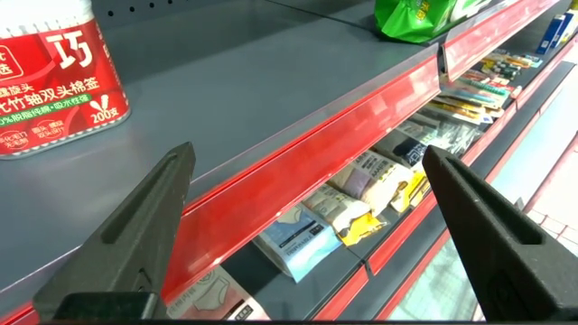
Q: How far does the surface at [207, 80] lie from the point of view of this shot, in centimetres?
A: Approximately 25.7 cm
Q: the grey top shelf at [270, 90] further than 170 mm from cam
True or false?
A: True
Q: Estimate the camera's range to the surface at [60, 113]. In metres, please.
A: Approximately 0.182 m
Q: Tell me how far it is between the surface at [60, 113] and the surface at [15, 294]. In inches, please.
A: Approximately 4.2 in
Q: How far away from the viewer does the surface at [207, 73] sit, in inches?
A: Approximately 10.5 in
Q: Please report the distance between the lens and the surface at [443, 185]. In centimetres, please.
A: Approximately 10.9 cm
